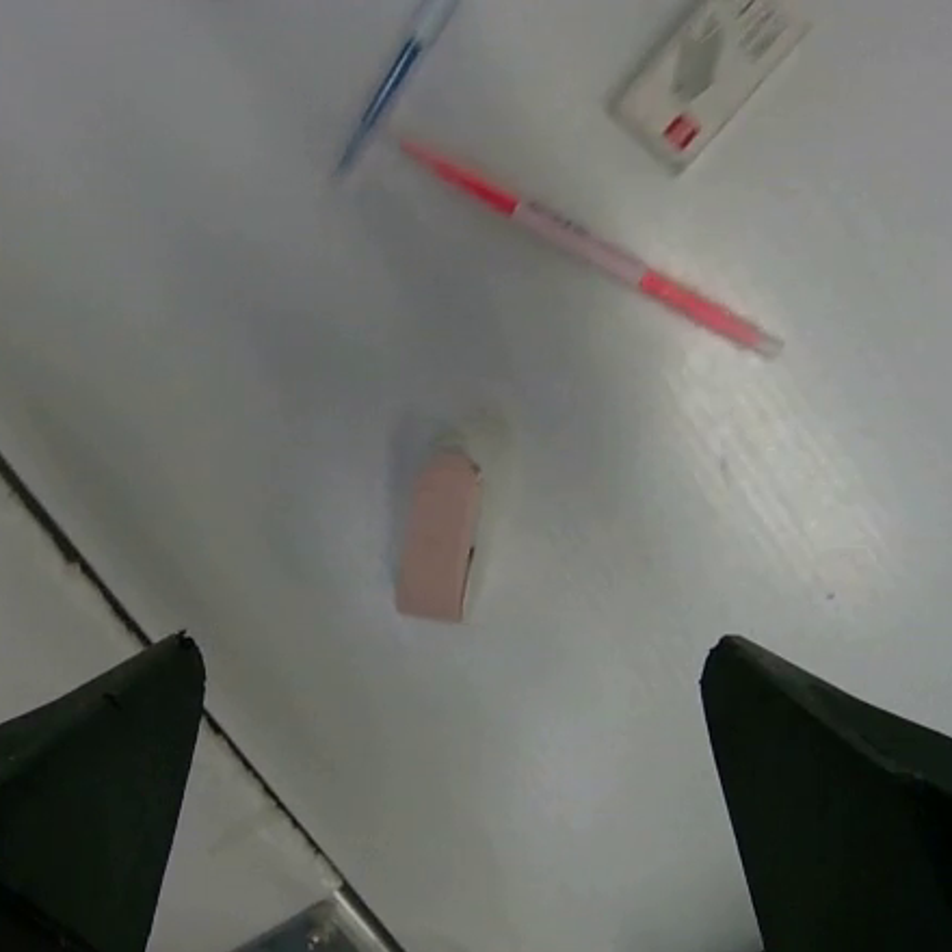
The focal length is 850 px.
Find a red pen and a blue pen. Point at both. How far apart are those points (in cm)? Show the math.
Red pen: pixel (535, 217), depth ≈ 28.6 cm
Blue pen: pixel (392, 81), depth ≈ 28.1 cm
Gap across the image ≈ 6.5 cm
Depth gap = 28.6 - 28.1 = 0.5 cm
Straight-line distance = √(gap across the image² + depth gap²) = √(6.5² + 0.5²) = 6.5 cm
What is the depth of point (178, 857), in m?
0.381
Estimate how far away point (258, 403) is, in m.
0.321
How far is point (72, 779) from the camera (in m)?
0.097
